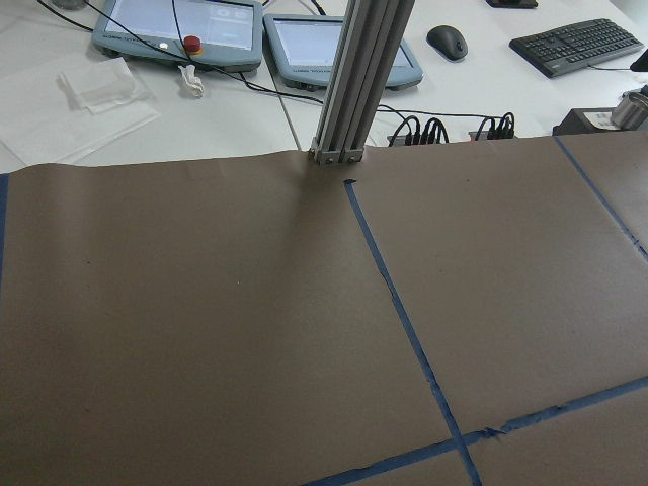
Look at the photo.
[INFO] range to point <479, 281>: 57.7 centimeters
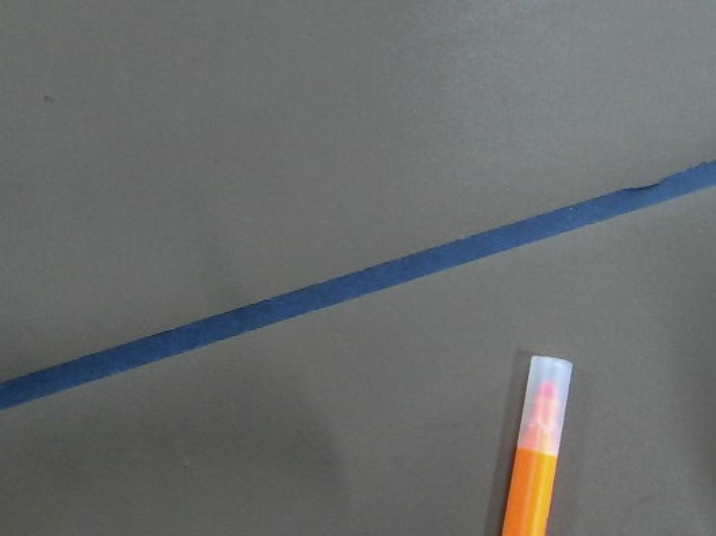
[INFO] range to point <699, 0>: 28.1 centimeters
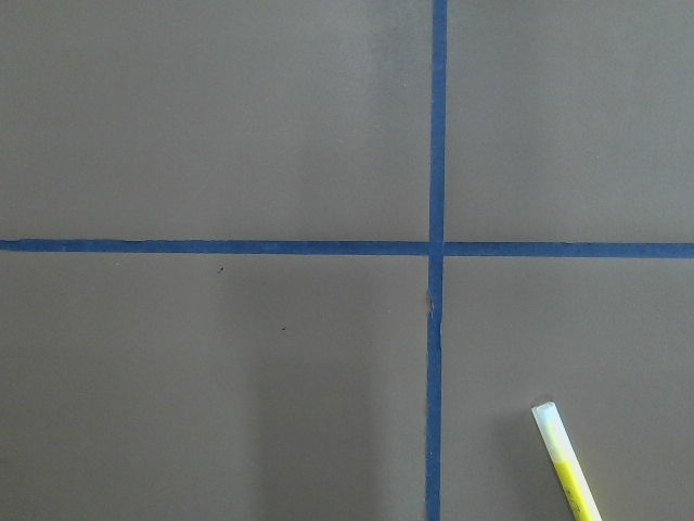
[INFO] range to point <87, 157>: 39.5 centimeters
